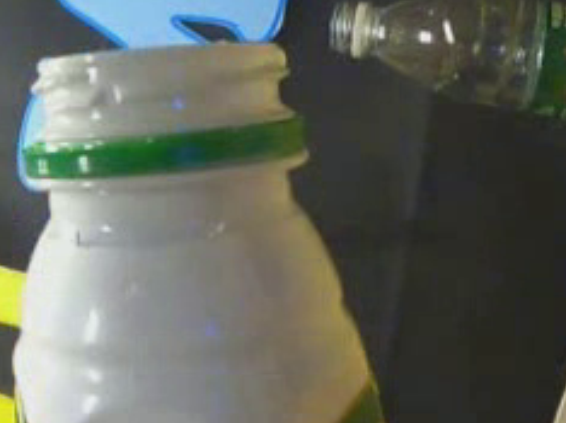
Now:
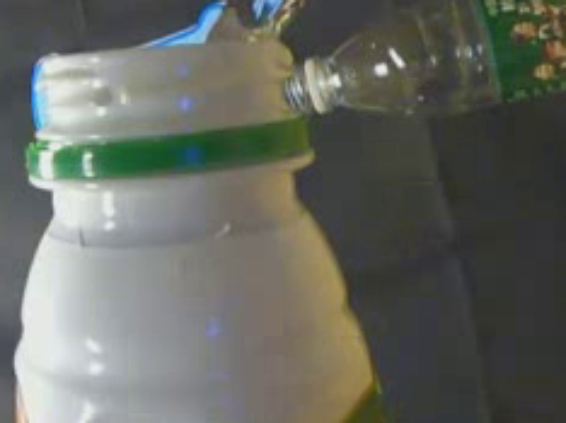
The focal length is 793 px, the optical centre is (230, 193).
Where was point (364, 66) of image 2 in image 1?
[411, 28]
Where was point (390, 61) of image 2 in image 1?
[439, 32]
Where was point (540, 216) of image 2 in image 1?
[496, 228]
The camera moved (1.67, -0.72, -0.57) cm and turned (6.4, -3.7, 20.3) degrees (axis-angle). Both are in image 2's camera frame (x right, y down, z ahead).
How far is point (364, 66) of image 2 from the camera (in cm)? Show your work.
In image 1: (411, 28)
Lens distortion: too large to triangulate
Depth: about 38.6 cm
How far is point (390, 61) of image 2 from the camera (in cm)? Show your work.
In image 1: (439, 32)
Lens distortion: too large to triangulate
Depth: about 37.8 cm
